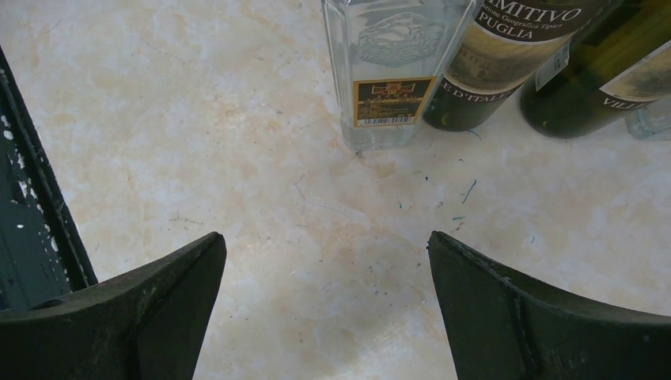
The forward offset of the wine bottle seen at (613, 78) from the gripper's fingertips along the gripper's axis is 11 cm.
The arm's lateral step to align the jaws with the wine bottle seen at (613, 78) is 18 cm to the right.
